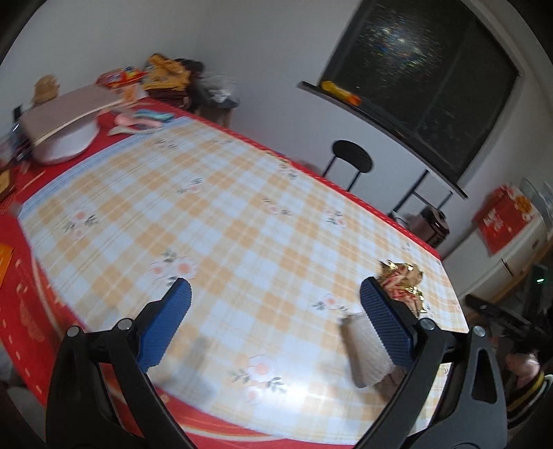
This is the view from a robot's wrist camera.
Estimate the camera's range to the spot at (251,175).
501 mm
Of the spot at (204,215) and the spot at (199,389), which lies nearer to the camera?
the spot at (199,389)
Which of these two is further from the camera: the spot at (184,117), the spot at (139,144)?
the spot at (184,117)
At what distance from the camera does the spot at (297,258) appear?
376 mm
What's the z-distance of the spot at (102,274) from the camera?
212 mm
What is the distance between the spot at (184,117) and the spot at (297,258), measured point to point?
588 mm
